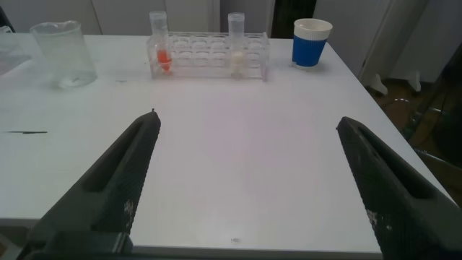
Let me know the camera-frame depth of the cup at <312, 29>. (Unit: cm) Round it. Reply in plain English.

The cup at <312, 29> is at a depth of 50 centimetres.

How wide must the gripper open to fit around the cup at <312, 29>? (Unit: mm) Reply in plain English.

Edge to edge, the cup at <312, 29> spans 64 millimetres.

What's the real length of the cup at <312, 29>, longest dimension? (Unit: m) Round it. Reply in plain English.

A ruler laid along the cup at <312, 29> would read about 0.10 metres.

